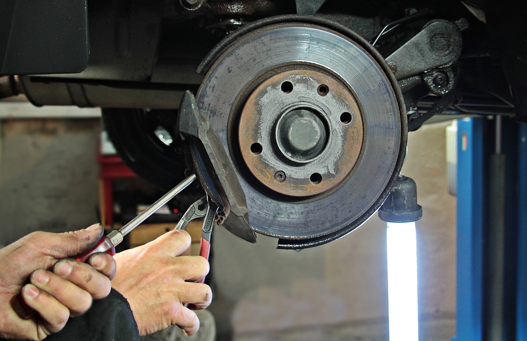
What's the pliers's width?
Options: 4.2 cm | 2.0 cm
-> 4.2 cm
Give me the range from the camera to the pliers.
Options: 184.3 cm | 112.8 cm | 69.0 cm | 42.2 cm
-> 69.0 cm
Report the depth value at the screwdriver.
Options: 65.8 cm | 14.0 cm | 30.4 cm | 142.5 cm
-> 65.8 cm
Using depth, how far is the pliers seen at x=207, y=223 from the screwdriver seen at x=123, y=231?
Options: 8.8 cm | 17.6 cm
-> 8.8 cm
